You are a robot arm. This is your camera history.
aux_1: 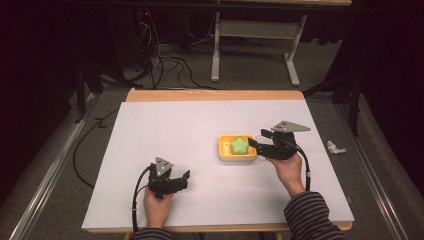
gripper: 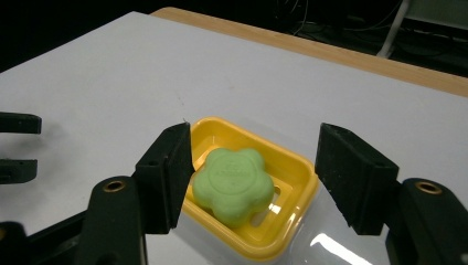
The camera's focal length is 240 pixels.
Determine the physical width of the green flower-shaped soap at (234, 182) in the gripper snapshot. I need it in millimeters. Approximately 61 mm.
